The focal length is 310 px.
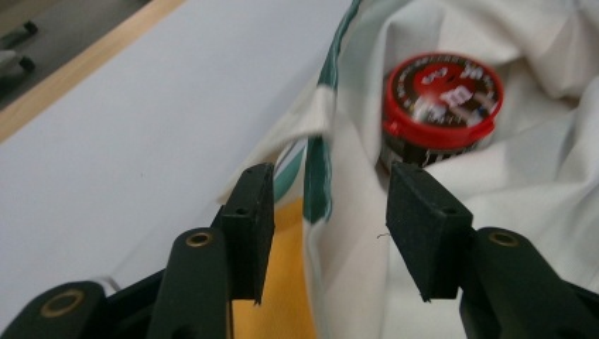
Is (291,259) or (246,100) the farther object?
(246,100)

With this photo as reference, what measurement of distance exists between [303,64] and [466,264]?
0.914 feet

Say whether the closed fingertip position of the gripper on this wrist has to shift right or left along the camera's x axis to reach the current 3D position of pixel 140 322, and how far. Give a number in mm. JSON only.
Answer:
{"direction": "left", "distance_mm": 43}

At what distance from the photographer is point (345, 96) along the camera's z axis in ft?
0.659

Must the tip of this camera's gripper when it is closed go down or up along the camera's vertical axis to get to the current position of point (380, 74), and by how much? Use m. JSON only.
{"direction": "up", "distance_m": 0.069}

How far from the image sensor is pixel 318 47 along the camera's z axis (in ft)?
1.062

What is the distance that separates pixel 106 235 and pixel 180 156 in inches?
3.43

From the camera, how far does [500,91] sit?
172 millimetres

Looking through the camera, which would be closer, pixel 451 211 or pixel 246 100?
pixel 451 211

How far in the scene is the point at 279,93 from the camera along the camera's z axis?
0.977 feet

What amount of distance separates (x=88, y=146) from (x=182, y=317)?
324 mm

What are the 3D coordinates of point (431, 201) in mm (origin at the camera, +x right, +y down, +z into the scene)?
(33, 8, 76)

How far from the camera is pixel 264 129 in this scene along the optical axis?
0.912ft

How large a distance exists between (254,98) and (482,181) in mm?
210

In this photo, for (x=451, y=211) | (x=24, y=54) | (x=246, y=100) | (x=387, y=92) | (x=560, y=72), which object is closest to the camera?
(x=451, y=211)

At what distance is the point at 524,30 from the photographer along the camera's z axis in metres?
0.213

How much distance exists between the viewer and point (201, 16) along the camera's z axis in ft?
1.282

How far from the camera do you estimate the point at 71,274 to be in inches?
9.26

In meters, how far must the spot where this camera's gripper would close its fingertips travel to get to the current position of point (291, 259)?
0.094

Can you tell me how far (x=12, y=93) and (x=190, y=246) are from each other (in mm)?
1882

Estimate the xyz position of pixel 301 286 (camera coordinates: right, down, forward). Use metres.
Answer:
(0.001, 0.070, 0.184)

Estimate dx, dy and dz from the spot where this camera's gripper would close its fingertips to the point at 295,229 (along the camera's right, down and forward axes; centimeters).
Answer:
(-1.2, 3.2, 8.8)

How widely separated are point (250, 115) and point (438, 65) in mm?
167

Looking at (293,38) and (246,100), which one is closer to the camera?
(246,100)

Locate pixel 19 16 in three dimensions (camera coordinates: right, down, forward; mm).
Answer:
(-968, -530, 1054)

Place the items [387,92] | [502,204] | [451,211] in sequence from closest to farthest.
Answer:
[451,211] < [502,204] < [387,92]

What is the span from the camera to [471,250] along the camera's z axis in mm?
68
